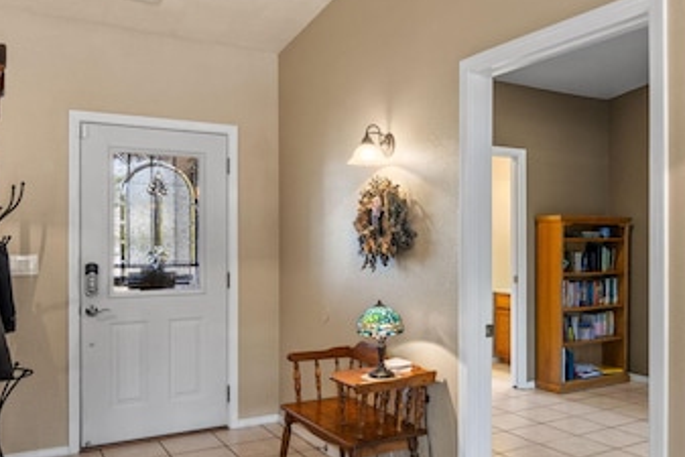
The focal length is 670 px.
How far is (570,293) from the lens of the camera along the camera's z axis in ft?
18.9

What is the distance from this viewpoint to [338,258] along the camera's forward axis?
412 centimetres

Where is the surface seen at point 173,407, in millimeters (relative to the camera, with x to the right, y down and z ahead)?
(-1131, 1226, 4686)

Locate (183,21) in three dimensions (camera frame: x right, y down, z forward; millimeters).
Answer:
(-991, -1321, 4499)

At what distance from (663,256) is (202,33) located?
11.8ft

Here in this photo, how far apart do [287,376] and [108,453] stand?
123cm

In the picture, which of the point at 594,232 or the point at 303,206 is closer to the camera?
the point at 303,206

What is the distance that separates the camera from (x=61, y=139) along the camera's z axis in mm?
4383

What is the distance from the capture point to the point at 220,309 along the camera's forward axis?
481cm

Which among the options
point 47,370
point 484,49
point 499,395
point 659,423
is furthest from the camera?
point 499,395

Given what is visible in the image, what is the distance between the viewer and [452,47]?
10.0 ft

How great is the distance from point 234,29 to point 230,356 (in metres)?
2.24

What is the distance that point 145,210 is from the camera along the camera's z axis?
4.62 m

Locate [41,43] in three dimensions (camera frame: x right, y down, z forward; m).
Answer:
(-1.79, -1.11, 4.36)

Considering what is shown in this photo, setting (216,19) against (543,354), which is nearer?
(216,19)

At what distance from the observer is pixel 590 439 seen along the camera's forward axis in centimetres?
428

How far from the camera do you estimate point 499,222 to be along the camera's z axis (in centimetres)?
765

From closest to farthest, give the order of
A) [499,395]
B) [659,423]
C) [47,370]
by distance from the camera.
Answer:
[659,423] → [47,370] → [499,395]

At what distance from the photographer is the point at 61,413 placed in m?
4.36

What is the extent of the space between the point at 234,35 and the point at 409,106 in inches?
71.8

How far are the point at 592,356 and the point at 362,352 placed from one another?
11.4 feet

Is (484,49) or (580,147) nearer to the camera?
(484,49)

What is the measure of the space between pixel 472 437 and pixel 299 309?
1961 mm
